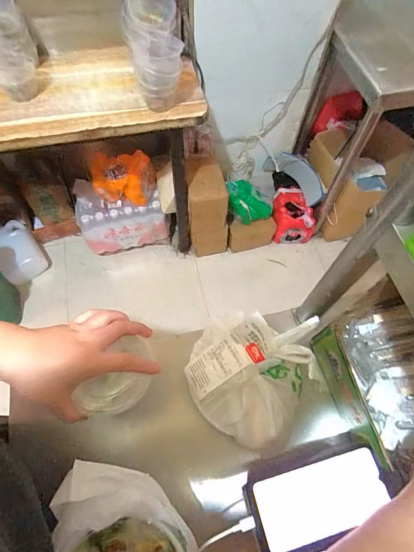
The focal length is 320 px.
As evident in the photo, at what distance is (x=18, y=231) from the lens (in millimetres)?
1355

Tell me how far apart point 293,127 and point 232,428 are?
1.128 m

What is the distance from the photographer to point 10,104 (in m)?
0.816

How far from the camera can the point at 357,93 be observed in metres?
1.186

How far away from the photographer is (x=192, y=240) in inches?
52.20

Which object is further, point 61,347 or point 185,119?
point 185,119

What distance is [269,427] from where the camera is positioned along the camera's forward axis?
412mm

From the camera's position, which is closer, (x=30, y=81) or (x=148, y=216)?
(x=30, y=81)

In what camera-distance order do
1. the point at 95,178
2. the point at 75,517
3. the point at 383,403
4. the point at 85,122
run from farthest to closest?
the point at 95,178
the point at 85,122
the point at 383,403
the point at 75,517

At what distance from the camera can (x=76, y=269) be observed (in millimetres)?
1427

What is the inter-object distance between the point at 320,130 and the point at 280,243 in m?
0.503

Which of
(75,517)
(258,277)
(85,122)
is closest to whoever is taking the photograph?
(75,517)

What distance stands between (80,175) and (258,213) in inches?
30.37

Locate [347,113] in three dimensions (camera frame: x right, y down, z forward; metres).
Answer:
(0.554, -0.641, 1.262)

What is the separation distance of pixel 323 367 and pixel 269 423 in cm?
14.6

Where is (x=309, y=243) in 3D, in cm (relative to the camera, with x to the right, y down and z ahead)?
(46.4, -14.4, 143.4)

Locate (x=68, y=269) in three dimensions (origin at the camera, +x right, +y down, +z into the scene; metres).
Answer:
(-0.618, -0.027, 1.420)

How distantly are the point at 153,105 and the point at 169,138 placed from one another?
16.71 inches

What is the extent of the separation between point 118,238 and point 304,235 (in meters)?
0.814

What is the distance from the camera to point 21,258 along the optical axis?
132.0 cm

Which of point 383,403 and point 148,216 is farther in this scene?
point 148,216

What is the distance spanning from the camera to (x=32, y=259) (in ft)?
4.358

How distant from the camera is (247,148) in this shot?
1255 mm
